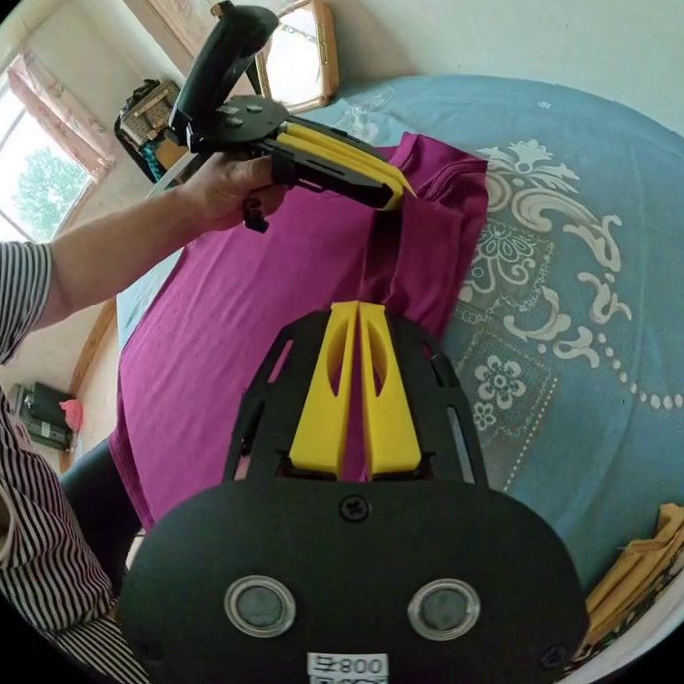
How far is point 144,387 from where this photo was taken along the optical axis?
368mm

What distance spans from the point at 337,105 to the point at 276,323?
2.085 feet

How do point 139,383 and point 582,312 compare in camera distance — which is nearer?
point 582,312

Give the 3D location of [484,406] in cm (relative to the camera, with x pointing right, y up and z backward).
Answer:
(10.2, -4.8, -16.4)

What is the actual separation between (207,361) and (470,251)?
0.334m

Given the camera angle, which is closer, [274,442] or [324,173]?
[274,442]

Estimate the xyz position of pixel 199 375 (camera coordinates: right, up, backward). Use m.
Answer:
(-0.190, -0.048, -0.312)

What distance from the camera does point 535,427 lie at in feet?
0.468

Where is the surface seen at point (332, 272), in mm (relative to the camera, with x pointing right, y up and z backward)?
(-11, 76, -273)

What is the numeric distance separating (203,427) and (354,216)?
0.316 meters

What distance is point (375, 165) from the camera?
16.4 centimetres

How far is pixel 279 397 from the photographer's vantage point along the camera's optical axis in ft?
0.255

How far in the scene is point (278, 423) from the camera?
0.233ft

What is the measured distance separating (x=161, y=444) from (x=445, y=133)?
0.619 meters

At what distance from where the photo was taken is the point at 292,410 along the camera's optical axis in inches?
2.94

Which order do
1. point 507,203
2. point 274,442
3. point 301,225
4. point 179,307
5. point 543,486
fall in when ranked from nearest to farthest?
point 274,442 → point 543,486 → point 507,203 → point 301,225 → point 179,307

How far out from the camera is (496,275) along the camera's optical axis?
0.192 meters

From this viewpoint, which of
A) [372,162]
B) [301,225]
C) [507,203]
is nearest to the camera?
[372,162]

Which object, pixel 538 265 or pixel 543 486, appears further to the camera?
pixel 538 265

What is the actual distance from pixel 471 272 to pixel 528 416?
0.424 ft

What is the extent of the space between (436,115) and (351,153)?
32.2 centimetres

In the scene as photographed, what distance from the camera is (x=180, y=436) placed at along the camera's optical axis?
0.945 ft

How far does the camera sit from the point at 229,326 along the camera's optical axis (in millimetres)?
319
